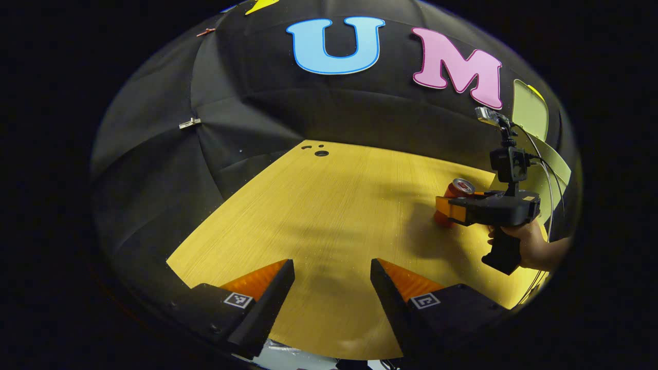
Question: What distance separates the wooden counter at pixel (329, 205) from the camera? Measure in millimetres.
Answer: 394

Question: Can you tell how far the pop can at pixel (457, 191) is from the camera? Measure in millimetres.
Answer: 259

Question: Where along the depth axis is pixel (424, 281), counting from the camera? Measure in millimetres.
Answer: 94

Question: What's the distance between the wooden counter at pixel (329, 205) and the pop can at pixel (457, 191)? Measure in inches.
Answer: 11.4

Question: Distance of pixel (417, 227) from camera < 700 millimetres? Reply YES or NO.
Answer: YES

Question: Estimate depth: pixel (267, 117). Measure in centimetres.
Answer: 63.8

